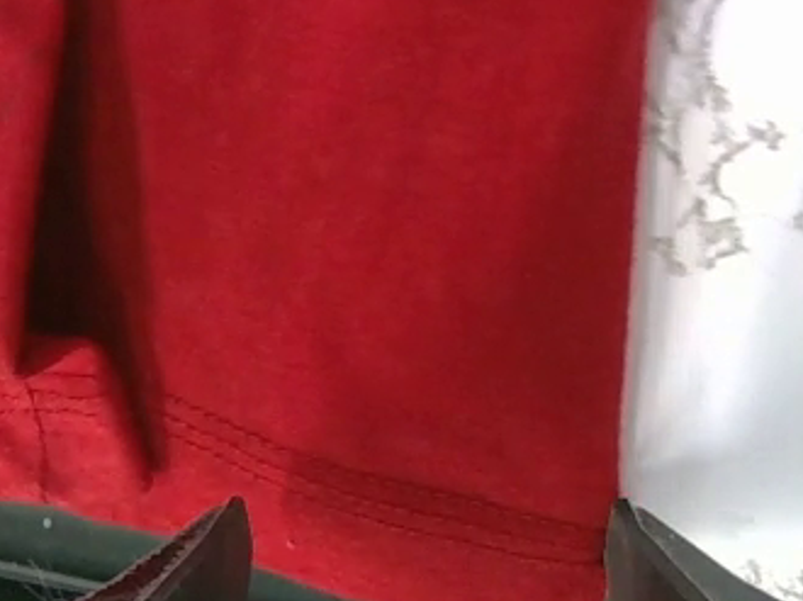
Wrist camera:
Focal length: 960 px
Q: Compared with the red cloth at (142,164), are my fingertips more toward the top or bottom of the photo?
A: Bottom
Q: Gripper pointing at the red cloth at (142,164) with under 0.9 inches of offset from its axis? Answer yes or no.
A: No
